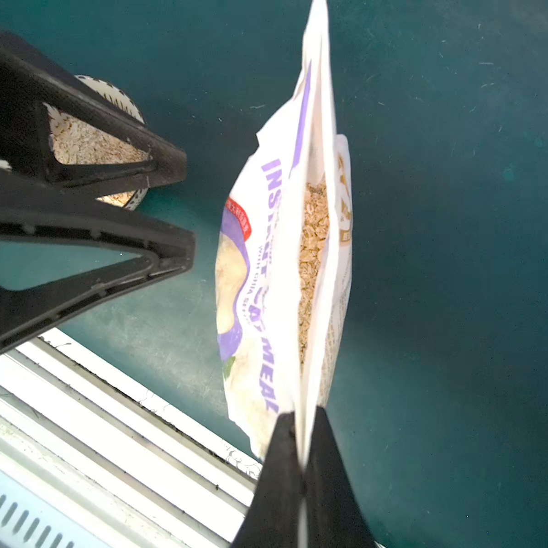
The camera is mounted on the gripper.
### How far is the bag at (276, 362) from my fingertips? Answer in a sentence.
The bag at (276, 362) lies roughly 2.2 centimetres from the fingertips.

